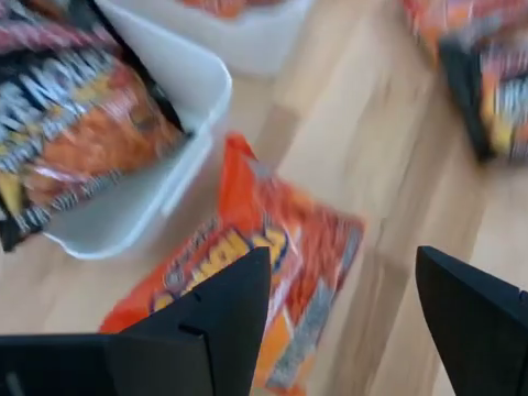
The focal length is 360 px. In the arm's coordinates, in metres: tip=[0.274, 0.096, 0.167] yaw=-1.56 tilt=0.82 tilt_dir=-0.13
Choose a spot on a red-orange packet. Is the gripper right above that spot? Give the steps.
Red-orange packet: at (300, 244)
Spot straight below the gripper: (300, 319)
Offset right in the picture ≈ -0.002 m
Offset up in the picture ≈ 0.045 m
Picture right, in the arm's axes = (cos(yaw), sin(yaw)) = (cos(-1.56), sin(-1.56)) = (0.011, -1.000)
Picture up, in the arm's axes = (-sin(yaw), cos(yaw)) = (1.000, 0.011)
Move = offset right * picture right + offset up * picture up = -0.002 * (0.011, -1.000) + 0.045 * (1.000, 0.011) = (0.045, 0.002) m
New position = tip + move = (0.274, 0.096) + (0.045, 0.002) = (0.319, 0.098) m
Distance to move = sqrt(0.045^2 + 0.002^2) = 0.045 m
Lined up (within 0.02 m)? 0.045 >= 0.02, so no
